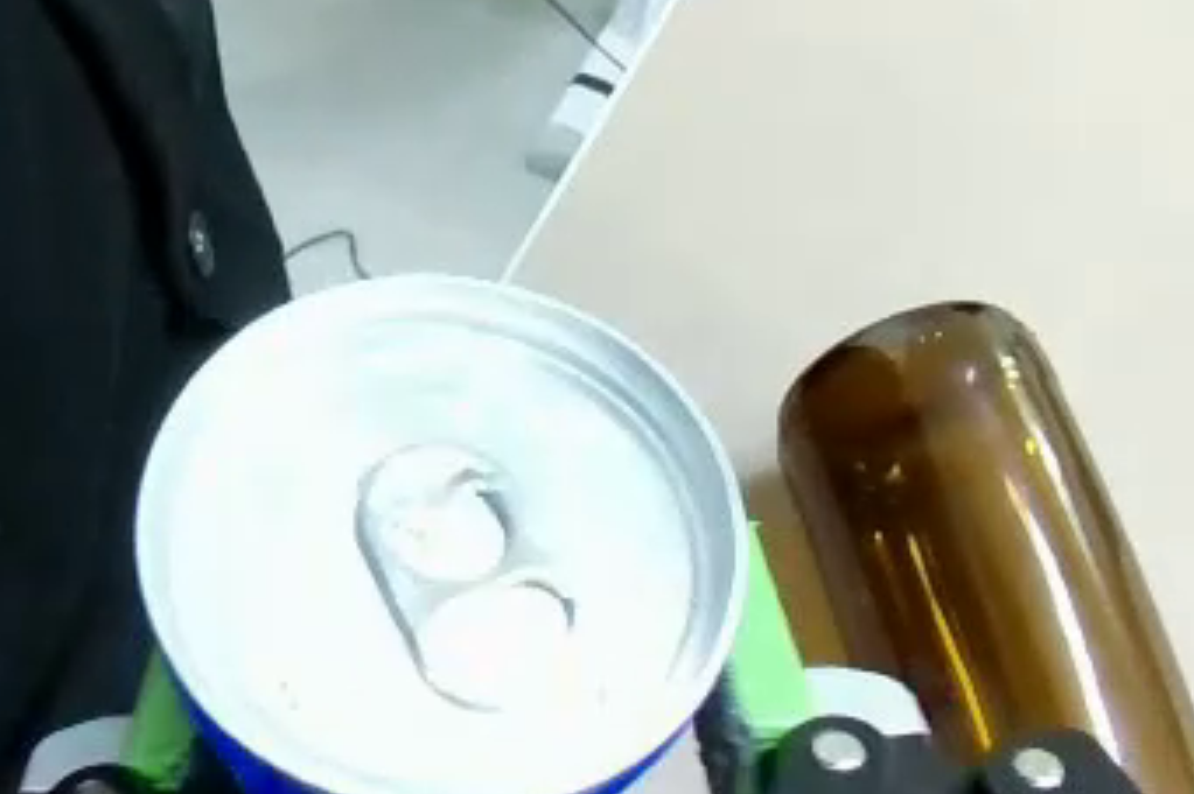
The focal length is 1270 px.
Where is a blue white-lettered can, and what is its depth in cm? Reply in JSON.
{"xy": [449, 526], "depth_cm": 10.6}
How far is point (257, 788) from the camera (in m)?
0.103
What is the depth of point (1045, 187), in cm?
30.0
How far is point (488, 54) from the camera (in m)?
1.623
